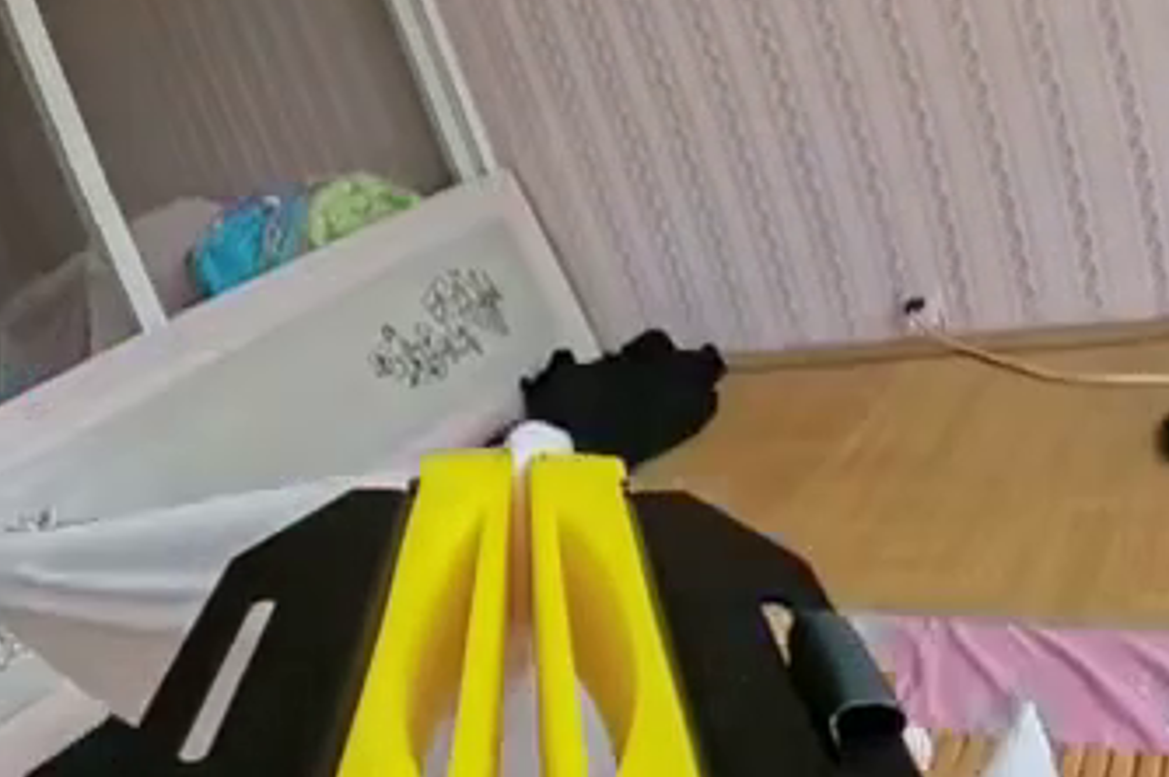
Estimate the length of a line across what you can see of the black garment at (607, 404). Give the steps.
Actual size ≈ 34.7 cm
Endpoints: (539, 421), (719, 378)
Apparent size = √((719 − 539)² + (421 − 378)²) = 185 px
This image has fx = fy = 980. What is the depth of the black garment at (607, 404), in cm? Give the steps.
Distance from the camera = focal length × actual size / apparent size = 980 × 34.7 / 185 = 183.8 cm
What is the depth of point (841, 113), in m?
1.634
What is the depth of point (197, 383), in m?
1.551
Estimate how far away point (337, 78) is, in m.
2.135
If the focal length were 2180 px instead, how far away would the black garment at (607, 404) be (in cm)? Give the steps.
Distance from the camera = focal length × actual size / apparent size = 2180 × 34.7 / 185 = 408.9 cm
